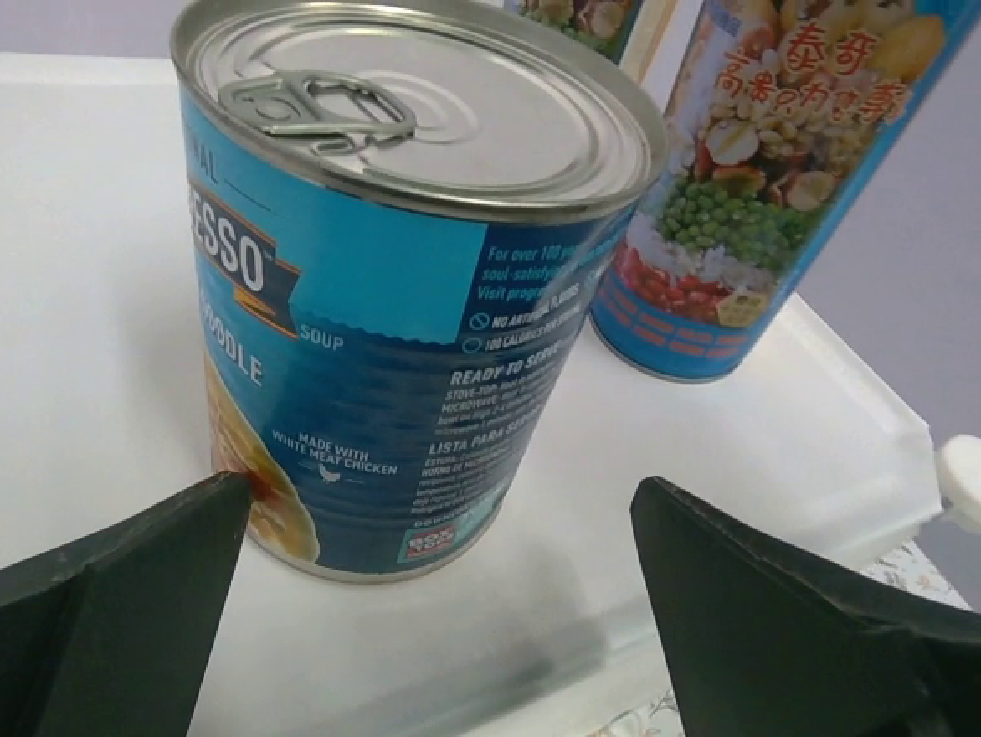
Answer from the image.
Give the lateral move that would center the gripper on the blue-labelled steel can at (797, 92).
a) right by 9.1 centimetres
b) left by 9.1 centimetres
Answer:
a) right by 9.1 centimetres
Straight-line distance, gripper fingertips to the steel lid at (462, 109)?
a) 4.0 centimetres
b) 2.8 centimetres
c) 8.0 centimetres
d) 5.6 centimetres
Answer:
c) 8.0 centimetres
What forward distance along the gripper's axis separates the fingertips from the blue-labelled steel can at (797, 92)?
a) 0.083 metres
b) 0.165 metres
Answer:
a) 0.083 metres
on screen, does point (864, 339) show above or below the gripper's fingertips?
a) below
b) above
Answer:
b) above
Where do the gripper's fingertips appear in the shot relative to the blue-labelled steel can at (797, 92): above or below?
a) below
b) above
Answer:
a) below
